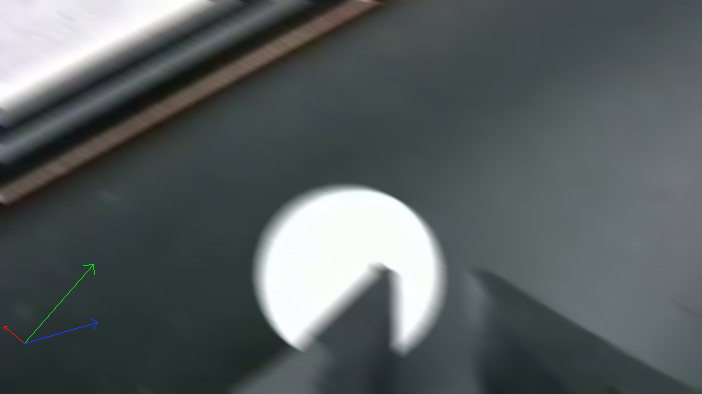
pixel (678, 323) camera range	19.2 cm
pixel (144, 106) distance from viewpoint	21.5 cm
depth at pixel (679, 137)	20.9 cm
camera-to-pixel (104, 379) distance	19.1 cm
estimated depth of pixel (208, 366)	19.2 cm
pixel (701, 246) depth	19.9 cm
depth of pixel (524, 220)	20.2 cm
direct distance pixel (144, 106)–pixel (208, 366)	10.3 cm
